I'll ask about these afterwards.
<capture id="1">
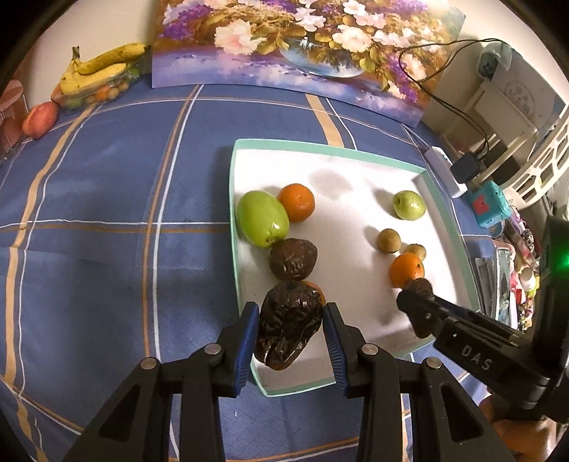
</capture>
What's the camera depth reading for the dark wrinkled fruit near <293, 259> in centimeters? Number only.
16.3

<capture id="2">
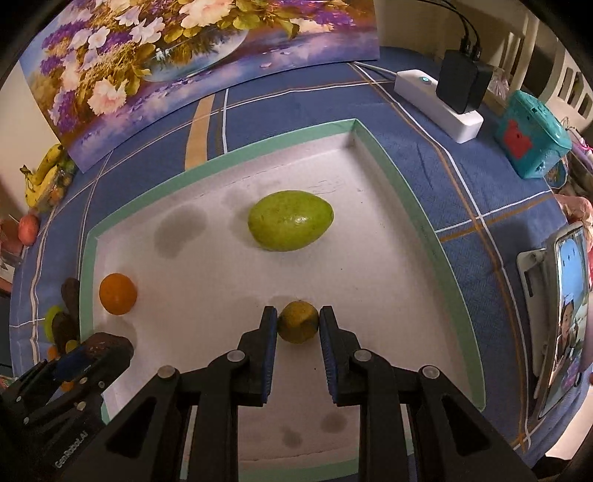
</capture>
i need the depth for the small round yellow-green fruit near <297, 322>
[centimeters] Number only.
12.1

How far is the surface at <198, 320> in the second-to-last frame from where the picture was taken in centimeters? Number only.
15.5

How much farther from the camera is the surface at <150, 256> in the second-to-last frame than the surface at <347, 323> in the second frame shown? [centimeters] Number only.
2.7

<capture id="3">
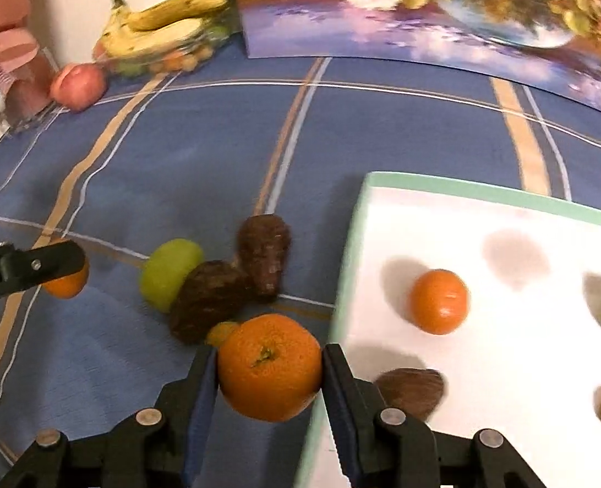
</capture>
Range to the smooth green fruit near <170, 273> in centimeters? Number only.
19.6

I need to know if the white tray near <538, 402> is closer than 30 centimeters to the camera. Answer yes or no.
Yes

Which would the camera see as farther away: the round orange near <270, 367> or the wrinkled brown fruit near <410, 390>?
wrinkled brown fruit

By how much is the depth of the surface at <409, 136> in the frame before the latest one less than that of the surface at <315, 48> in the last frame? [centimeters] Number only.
17.3

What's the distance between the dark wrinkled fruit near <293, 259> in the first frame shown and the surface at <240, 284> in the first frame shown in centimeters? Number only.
4.7

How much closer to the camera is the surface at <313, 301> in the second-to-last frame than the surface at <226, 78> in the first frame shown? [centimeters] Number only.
14.4

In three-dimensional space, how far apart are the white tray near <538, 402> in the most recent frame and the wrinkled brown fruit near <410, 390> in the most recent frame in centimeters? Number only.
9.5

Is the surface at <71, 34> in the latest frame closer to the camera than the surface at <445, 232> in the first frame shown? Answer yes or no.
No

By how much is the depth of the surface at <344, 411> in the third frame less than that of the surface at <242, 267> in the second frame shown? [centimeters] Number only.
7.7

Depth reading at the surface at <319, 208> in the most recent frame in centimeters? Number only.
24.1

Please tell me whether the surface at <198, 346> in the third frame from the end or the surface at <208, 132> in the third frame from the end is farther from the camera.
surface at <208, 132> in the third frame from the end

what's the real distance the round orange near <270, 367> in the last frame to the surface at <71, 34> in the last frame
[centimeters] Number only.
71.3

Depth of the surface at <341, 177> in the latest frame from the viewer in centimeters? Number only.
25.2

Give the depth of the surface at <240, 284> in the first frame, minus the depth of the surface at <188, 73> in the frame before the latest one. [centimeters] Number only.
-6.0

